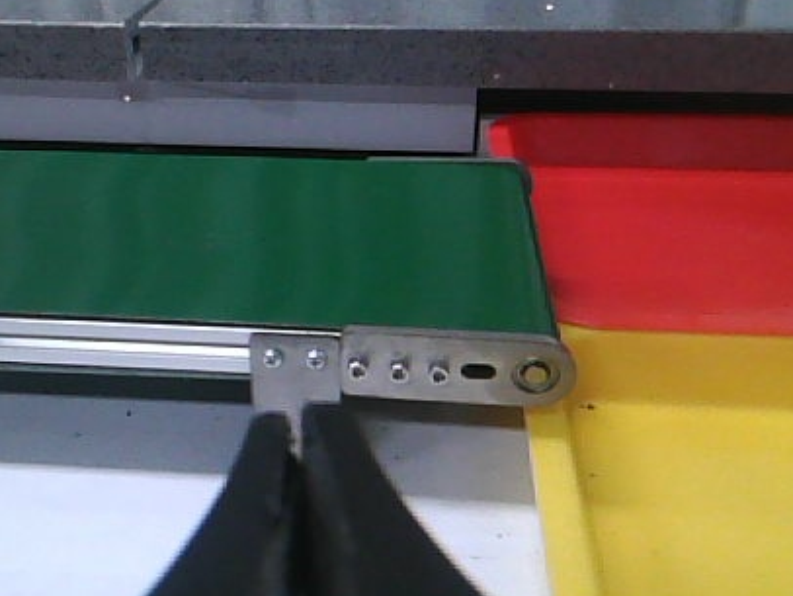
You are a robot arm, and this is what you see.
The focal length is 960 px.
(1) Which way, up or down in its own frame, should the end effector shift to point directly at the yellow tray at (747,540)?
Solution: down
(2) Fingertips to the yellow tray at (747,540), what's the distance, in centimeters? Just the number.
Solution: 28.1
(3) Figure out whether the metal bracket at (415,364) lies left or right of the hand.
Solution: right
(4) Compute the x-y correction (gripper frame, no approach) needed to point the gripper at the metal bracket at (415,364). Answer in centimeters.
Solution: 4.0 right, then 9.6 down
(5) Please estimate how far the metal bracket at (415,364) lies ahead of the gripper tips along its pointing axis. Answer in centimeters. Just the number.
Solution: 20.3
